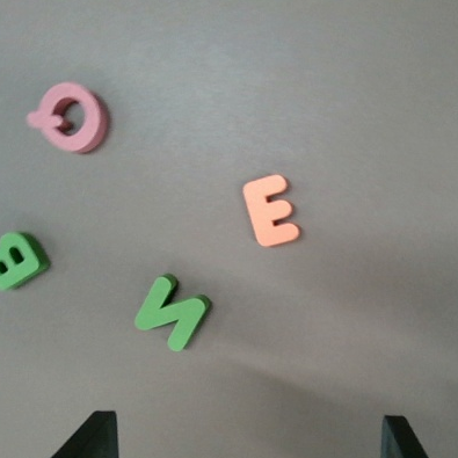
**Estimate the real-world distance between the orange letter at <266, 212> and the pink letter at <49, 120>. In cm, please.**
11.8 cm

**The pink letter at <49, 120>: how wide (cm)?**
3.5 cm

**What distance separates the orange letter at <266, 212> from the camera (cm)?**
21.3 cm

